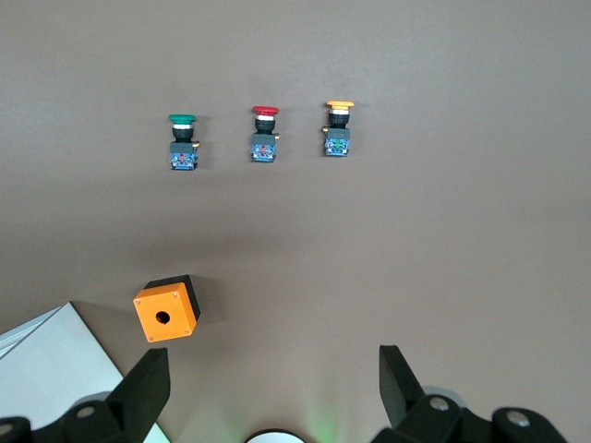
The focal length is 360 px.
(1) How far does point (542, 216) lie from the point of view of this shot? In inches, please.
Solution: roughly 23.0 inches
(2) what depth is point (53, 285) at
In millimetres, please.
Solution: roughly 592 millimetres
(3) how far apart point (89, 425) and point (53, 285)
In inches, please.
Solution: roughly 24.0 inches
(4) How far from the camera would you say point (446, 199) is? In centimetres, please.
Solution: roughly 57.3 centimetres
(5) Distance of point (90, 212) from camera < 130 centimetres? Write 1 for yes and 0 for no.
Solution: 1
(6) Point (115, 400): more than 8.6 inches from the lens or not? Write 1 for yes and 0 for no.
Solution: 0
